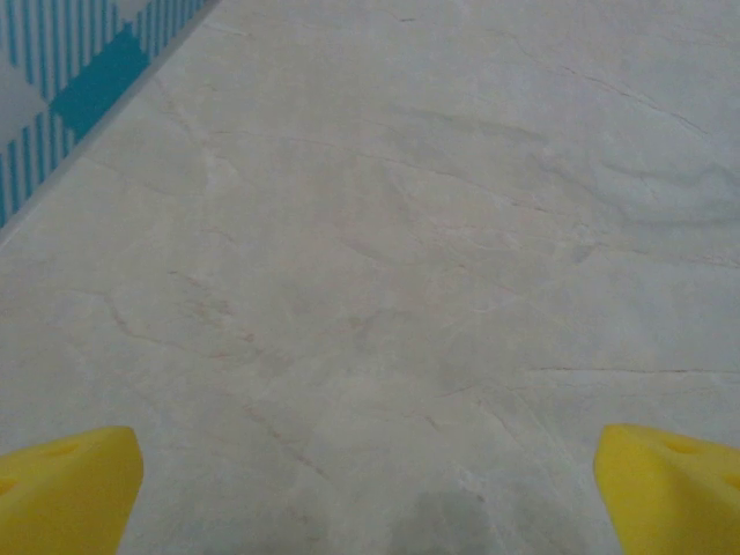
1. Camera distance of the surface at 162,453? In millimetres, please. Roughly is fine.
162 millimeters
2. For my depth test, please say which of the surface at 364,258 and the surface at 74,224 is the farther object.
the surface at 74,224
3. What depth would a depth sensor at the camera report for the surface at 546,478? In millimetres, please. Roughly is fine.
142 millimeters
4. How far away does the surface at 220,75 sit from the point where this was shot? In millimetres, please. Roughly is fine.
263 millimeters
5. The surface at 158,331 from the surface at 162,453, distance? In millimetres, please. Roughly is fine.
49 millimeters
